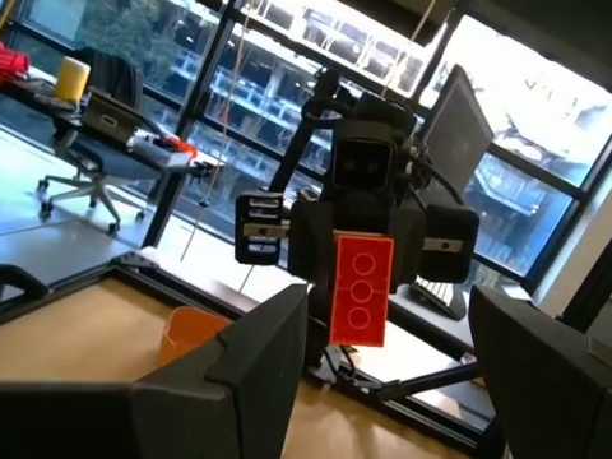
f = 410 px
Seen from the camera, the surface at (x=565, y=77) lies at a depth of 10.3ft.
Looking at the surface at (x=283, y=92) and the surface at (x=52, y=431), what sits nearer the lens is the surface at (x=52, y=431).
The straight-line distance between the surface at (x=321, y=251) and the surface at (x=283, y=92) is 11.1ft.
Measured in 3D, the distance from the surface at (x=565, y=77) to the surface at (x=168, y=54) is 10.7ft.
